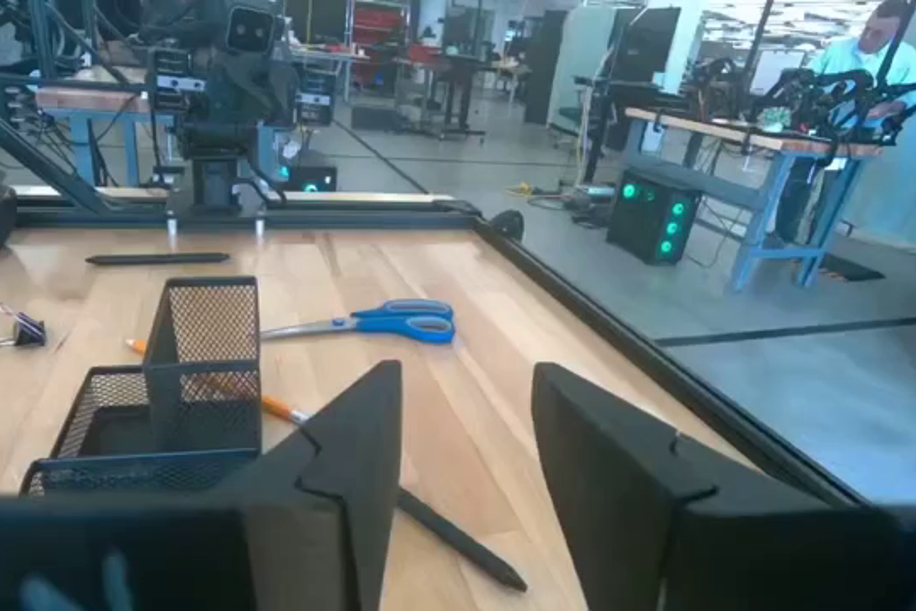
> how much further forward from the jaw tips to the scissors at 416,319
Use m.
0.386 meters
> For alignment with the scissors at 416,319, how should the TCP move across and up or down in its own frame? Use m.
left: 0.007 meters; down: 0.142 meters
